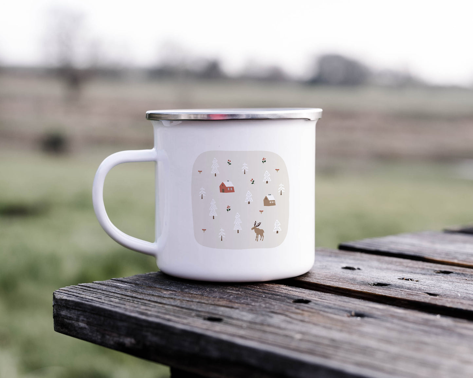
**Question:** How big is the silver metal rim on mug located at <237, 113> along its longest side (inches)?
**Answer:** Roughly 3.4 in.

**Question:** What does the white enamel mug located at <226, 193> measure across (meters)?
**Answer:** About 0.085 m, judging by the image.

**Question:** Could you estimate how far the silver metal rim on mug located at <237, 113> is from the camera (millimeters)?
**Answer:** Estimated at 356 mm.

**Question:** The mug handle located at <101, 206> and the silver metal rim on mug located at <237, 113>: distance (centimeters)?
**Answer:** About 8.6 cm apart.

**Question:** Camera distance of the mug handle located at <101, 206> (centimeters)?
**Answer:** It's roughly 37.9 cm from the lens.

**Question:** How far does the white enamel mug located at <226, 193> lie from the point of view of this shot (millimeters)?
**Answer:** The white enamel mug located at <226, 193> sits about 365 mm away.

